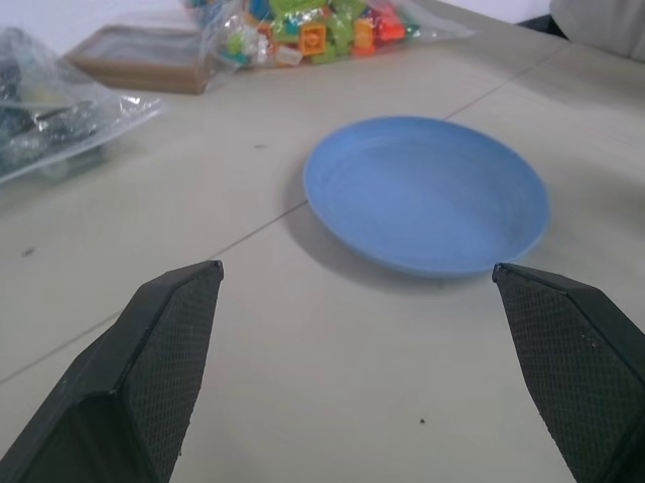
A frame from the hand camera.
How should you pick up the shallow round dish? Grip it by the rim and keep it level.
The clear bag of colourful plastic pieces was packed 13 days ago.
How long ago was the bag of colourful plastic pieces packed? 13 days ago
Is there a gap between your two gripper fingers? Yes, the two fingers are spread apart.
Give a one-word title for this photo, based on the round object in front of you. Plate
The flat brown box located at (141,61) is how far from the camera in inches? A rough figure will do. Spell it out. eighteen inches
